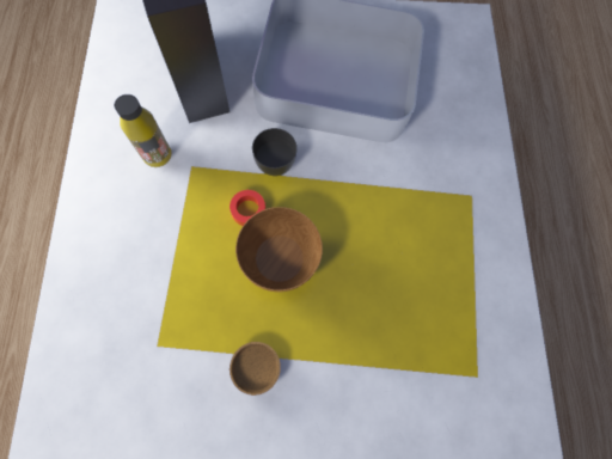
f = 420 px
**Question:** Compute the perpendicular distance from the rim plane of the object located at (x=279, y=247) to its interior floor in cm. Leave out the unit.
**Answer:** 6

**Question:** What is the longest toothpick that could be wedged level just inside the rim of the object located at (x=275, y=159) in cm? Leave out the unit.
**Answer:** 6

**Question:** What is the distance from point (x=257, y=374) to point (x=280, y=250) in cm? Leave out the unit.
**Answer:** 17

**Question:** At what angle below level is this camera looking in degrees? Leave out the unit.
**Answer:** 72

